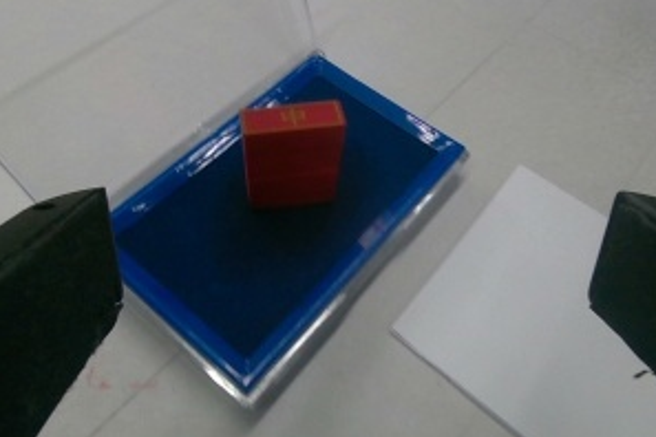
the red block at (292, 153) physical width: 33 millimeters.
